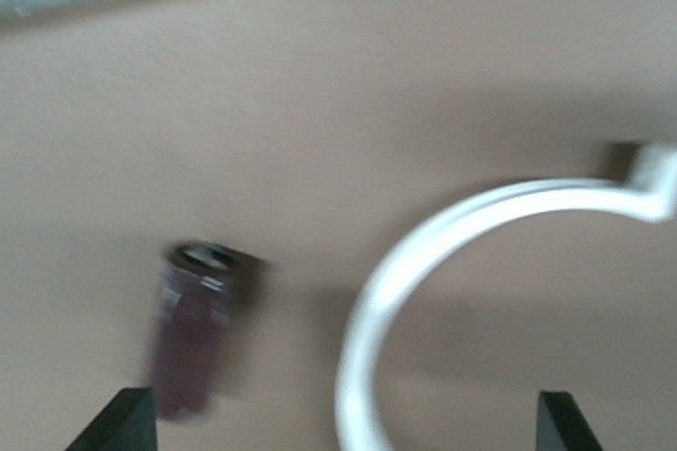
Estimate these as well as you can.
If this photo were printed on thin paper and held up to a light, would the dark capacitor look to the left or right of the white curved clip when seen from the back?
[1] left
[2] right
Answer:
2
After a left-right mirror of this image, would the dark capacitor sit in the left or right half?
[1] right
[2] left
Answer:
1
